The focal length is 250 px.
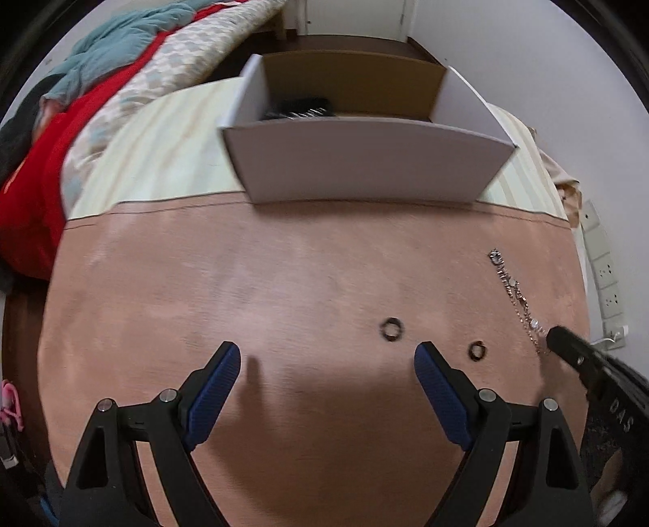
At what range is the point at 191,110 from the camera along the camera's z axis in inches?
8.41

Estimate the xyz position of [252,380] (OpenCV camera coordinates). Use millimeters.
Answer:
(-41, 59, 126)

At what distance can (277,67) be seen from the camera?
0.15 meters

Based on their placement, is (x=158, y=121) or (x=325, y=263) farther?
(x=158, y=121)

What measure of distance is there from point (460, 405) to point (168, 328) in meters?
0.16

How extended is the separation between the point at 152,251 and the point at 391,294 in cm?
17.0

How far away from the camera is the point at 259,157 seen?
123 mm

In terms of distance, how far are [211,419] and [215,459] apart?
0.230ft

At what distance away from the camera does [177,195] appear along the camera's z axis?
0.551 ft

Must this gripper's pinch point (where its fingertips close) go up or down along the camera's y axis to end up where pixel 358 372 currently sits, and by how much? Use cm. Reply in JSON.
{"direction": "down", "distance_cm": 1.9}

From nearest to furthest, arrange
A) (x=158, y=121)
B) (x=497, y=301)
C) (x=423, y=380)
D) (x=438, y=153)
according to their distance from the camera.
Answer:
(x=423, y=380), (x=438, y=153), (x=497, y=301), (x=158, y=121)

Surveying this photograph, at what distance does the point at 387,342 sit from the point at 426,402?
0.04 meters

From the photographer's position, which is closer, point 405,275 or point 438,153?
point 438,153

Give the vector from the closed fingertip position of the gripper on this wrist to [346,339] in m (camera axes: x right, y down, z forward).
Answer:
(0.011, 0.001, 0.005)

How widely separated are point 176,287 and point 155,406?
10.0 cm

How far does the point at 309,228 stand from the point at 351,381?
9.7cm

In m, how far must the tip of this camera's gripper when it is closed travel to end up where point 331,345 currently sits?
0.007

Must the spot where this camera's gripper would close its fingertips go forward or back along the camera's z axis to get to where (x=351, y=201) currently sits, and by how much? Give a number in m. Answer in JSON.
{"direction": "forward", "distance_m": 0.037}

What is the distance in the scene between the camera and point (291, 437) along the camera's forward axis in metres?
0.12

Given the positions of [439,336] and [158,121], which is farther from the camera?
[158,121]

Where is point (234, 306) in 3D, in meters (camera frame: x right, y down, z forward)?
(-0.055, 0.019, 0.140)

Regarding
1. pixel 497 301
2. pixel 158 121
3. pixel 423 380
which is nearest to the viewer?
pixel 423 380

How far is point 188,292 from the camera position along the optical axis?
5.57 inches

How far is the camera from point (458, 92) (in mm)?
147

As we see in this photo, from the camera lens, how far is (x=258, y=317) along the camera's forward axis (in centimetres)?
13.8

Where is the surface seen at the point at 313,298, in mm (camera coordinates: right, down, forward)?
(-8, 14, 143)

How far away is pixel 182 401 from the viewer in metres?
0.07
